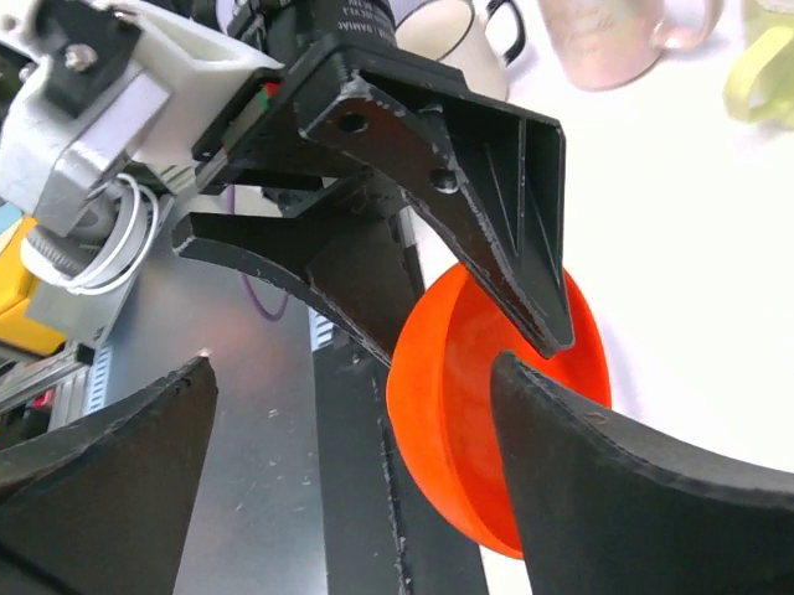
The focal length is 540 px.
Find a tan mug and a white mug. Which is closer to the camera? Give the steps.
Tan mug: at (613, 36), depth ≈ 40.7 cm
White mug: at (442, 31), depth ≈ 46.5 cm
Comparison: 40.7 < 46.5
Closer to the camera: tan mug
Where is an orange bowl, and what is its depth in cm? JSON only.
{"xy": [434, 434], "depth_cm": 17.4}
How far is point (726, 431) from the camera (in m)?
0.311
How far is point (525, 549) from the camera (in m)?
0.121
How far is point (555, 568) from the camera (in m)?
0.103
